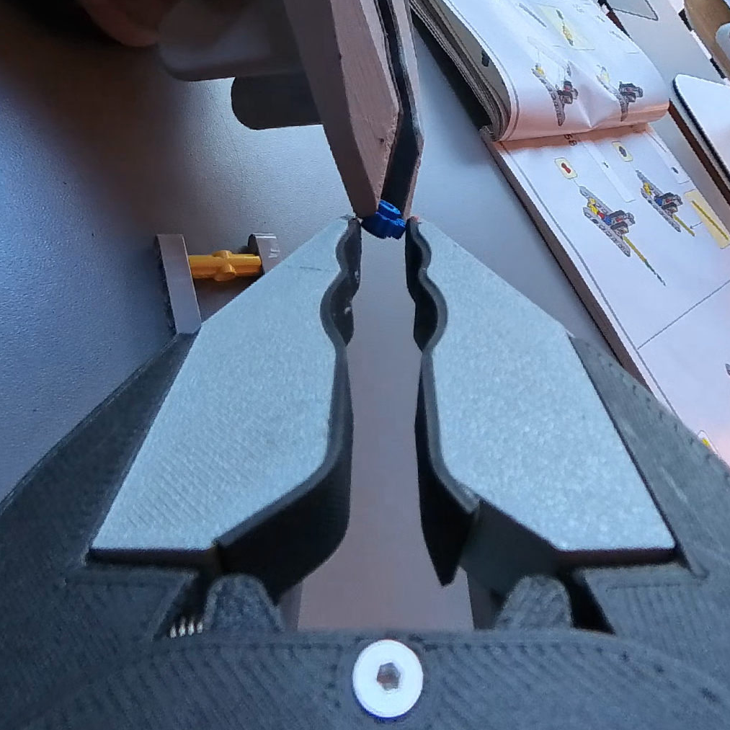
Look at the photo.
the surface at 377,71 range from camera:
12.7 centimeters.
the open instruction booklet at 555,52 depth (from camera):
32.9 centimeters.
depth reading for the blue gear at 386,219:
14.0 centimeters.
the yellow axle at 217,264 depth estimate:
18.5 centimeters.
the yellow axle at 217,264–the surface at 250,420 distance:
11.5 centimeters.
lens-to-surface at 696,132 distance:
45.8 centimeters.
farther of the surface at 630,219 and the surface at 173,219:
The surface at 630,219.
